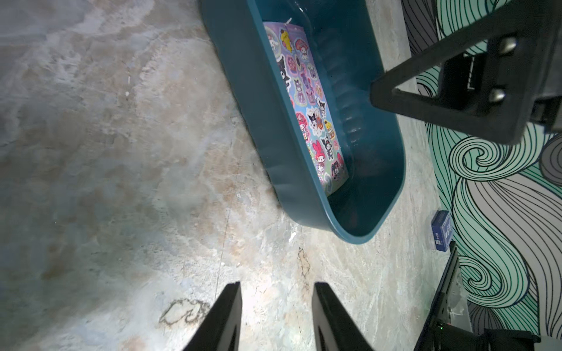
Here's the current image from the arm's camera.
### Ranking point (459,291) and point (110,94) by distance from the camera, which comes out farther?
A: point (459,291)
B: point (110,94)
A

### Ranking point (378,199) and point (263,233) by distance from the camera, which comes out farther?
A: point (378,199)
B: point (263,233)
A

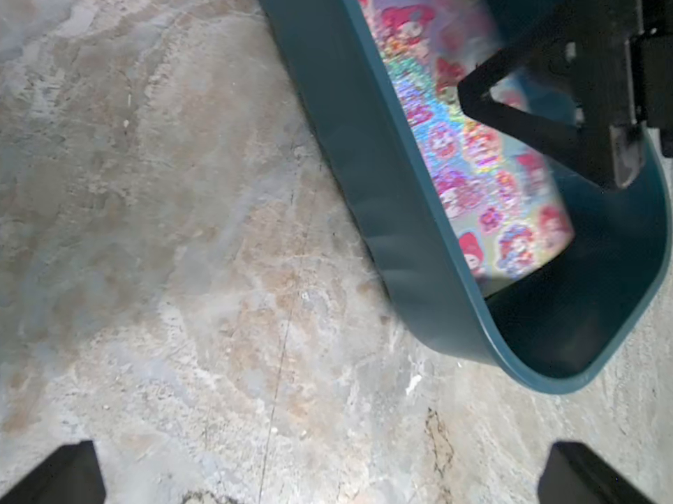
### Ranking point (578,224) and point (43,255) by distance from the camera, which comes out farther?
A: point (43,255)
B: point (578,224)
B

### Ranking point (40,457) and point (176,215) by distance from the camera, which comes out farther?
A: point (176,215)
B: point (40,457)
A

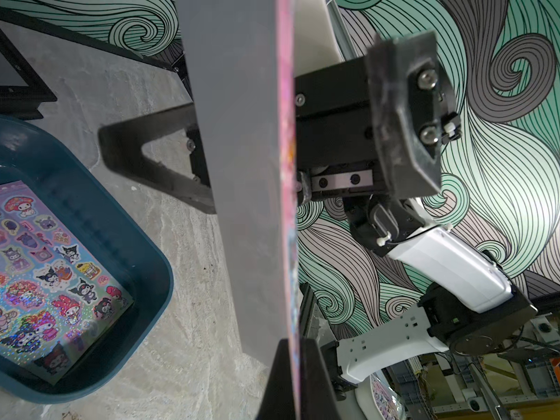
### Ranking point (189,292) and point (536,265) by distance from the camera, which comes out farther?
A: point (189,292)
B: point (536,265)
B

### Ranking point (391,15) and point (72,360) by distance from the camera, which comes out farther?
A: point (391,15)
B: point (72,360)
A

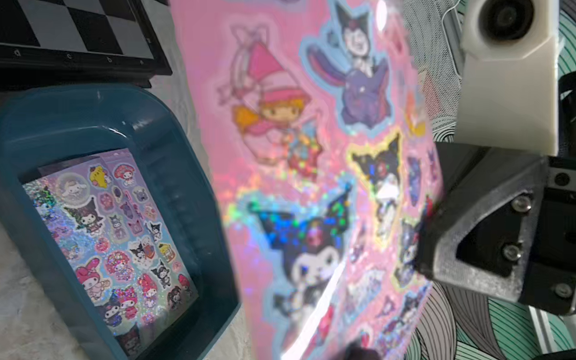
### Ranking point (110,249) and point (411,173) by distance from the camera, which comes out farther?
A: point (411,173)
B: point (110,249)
B

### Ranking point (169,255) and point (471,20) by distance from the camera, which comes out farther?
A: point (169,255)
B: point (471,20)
A

